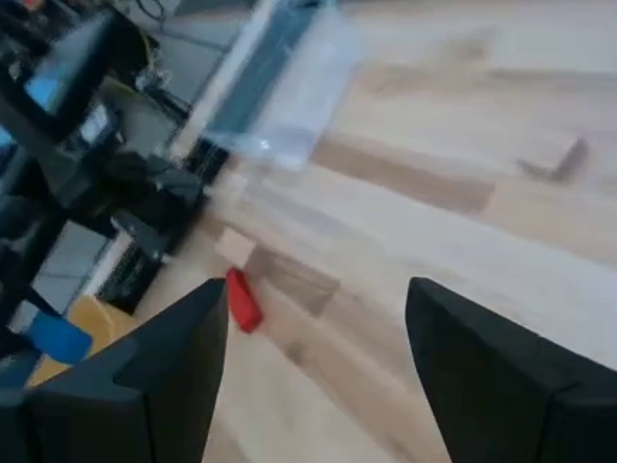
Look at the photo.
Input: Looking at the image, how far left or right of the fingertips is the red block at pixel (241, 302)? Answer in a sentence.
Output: The left-right offset of the red block at pixel (241, 302) with respect to the end effector is 1.8 inches left.
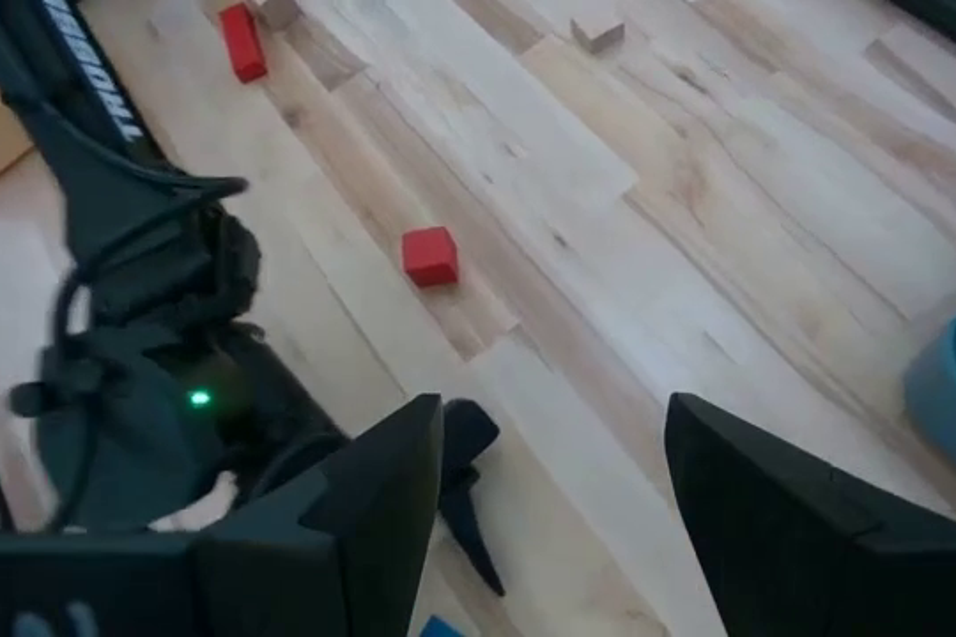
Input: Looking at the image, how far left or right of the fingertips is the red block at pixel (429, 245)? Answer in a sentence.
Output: The left-right offset of the red block at pixel (429, 245) with respect to the end effector is 2.4 inches left.
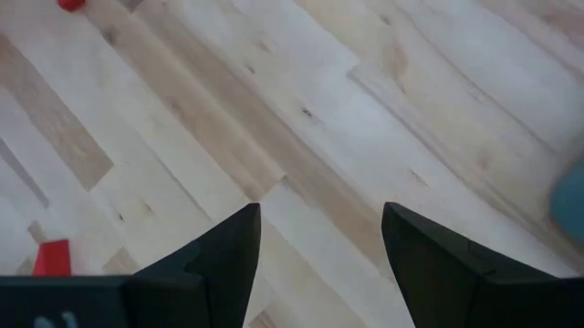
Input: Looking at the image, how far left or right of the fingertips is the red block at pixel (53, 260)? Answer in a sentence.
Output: The left-right offset of the red block at pixel (53, 260) with respect to the end effector is 10.6 inches left.
